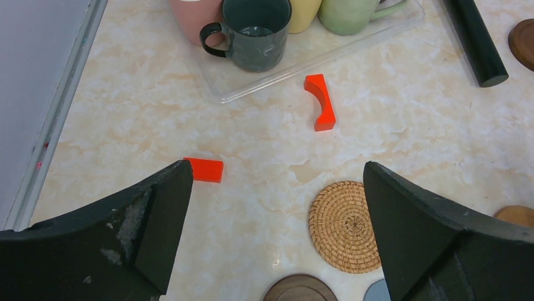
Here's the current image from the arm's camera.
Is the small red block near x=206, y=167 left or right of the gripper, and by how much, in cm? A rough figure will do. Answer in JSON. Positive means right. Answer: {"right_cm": -9}
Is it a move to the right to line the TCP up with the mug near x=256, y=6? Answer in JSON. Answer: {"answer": false}
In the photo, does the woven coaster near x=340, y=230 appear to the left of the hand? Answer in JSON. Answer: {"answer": false}
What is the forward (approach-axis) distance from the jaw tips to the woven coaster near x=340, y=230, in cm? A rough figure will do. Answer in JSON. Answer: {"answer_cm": 6}
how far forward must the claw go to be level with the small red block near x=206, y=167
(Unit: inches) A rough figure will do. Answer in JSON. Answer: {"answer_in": 5}
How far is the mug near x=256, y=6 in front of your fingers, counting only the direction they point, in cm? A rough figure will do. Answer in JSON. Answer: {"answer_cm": 33}
